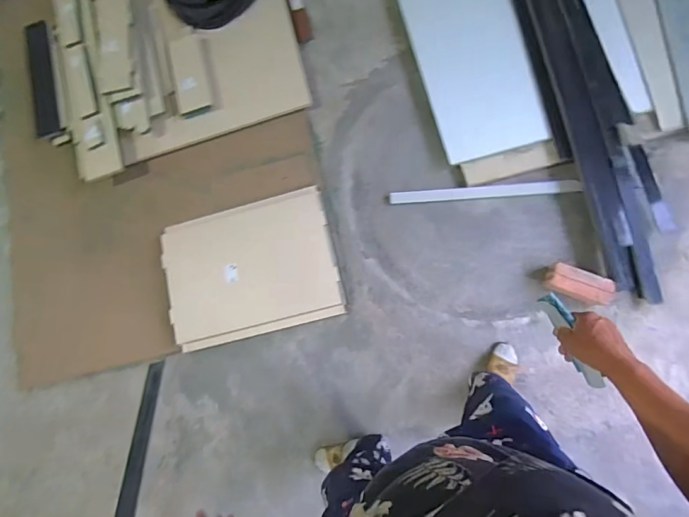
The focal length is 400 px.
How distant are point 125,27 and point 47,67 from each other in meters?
0.336

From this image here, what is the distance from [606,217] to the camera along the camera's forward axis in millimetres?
1135

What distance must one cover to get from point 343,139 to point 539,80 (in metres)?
0.614

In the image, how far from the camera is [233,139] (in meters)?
1.281

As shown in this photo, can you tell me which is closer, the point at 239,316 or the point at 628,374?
the point at 628,374

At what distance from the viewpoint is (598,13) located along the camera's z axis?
1.203m

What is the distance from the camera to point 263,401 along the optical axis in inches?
49.83

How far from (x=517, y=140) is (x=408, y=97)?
1.217 feet

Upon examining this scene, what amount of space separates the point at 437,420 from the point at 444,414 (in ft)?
0.093

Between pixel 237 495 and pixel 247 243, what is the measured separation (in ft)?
2.556

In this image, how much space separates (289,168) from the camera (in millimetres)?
1310

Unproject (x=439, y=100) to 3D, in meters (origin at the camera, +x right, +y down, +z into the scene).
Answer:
(0.304, -0.508, 1.281)

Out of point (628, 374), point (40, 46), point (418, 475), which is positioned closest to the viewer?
point (418, 475)

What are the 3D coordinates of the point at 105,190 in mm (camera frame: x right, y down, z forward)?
(-827, -237, 1378)

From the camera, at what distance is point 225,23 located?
1334 millimetres

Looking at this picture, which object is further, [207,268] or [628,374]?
[207,268]

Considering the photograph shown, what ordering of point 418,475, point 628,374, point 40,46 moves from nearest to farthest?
1. point 418,475
2. point 628,374
3. point 40,46

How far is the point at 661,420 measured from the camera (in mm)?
399

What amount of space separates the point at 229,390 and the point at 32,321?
0.767m

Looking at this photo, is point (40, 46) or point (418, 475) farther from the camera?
point (40, 46)

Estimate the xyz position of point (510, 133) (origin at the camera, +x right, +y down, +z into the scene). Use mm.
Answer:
(520, -391, 1246)

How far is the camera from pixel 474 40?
133.0 centimetres

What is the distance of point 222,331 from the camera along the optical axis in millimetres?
1274
